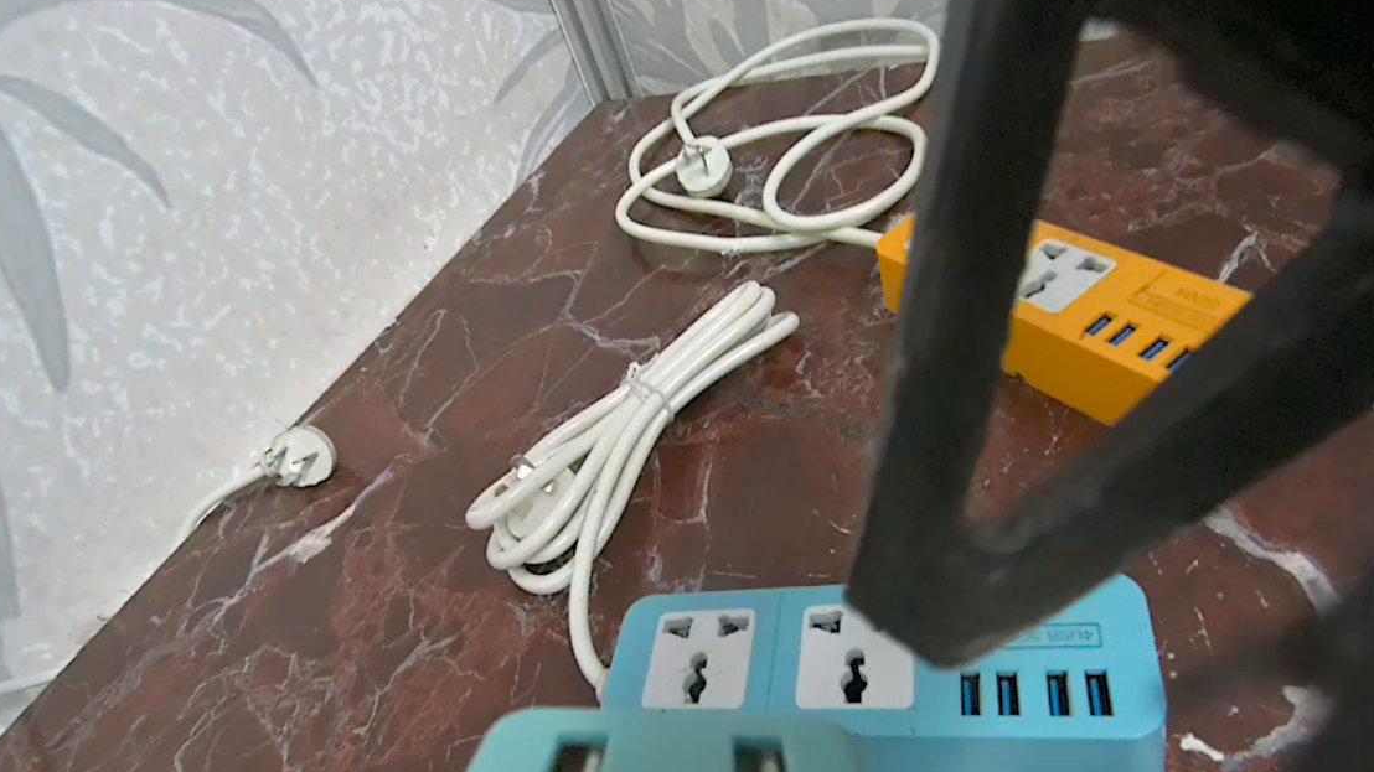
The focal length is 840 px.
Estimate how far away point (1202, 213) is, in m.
0.366
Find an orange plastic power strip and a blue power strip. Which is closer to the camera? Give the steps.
Orange plastic power strip: at (1116, 314), depth ≈ 30.2 cm
Blue power strip: at (1049, 721), depth ≈ 21.6 cm
Depths: 21.6 < 30.2
Closer to the camera: blue power strip
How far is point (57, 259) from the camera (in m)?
0.452
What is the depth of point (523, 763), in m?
0.081
